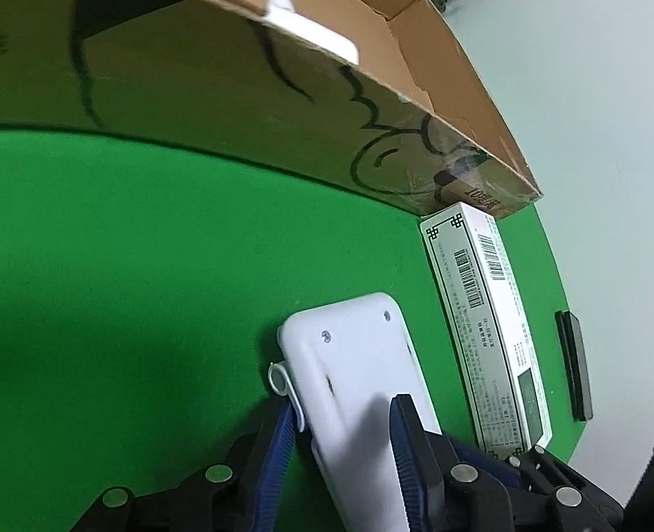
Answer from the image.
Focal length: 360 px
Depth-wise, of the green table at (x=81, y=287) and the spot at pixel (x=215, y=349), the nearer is the green table at (x=81, y=287).
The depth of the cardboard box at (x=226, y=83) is twelve centimetres.
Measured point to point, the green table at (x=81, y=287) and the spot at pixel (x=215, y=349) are five centimetres apart.
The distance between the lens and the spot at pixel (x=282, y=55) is eleven centimetres.
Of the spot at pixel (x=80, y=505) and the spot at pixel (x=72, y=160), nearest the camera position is the spot at pixel (x=80, y=505).
